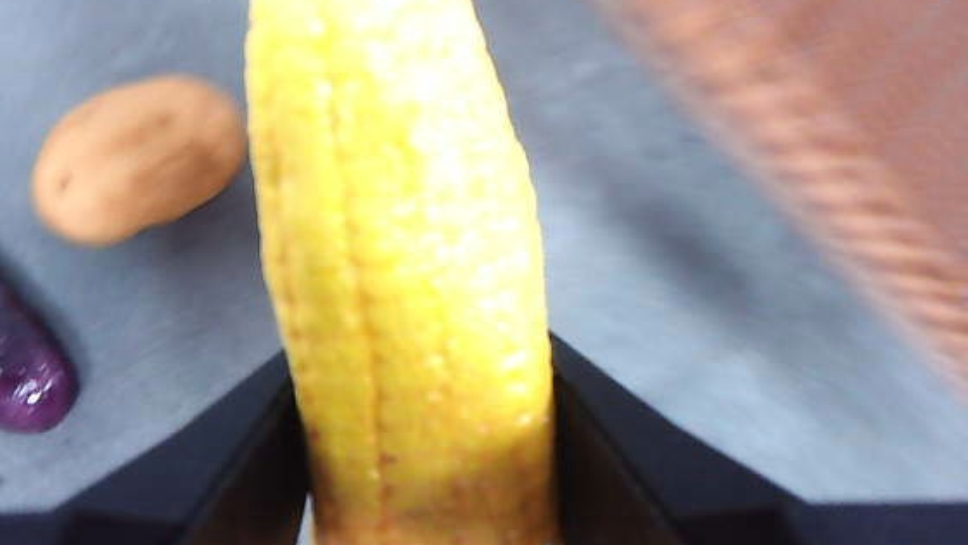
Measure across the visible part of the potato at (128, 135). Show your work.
Real size ≈ 6.3 cm
Opposite edges: (110, 88), (162, 222)
Size in the image = √((162 - 110)² + (222 - 88)²) = 144 px
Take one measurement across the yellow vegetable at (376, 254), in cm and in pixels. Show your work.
Real size ≈ 4.1 cm
Opposite edges: (265, 267), (540, 236)
Size in the image = √((540 - 265)² + (267 - 236)²) = 277 px
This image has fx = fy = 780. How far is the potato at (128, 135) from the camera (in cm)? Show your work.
Depth = focal length × real size / size in the image = 780 × 6.3 / 144 = 34.1 cm
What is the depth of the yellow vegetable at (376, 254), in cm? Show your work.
Depth = focal length × real size / size in the image = 780 × 4.1 / 277 = 11.5 cm
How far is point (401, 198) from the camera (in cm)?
10.7
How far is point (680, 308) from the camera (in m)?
0.384
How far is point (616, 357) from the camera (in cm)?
37.1
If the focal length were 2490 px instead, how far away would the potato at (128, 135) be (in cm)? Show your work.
Depth = focal length × real size / size in the image = 2490 × 6.3 / 144 = 108.9 cm
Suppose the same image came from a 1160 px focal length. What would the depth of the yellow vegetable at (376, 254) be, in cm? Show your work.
Depth = focal length × real size / size in the image = 1160 × 4.1 / 277 = 17.2 cm
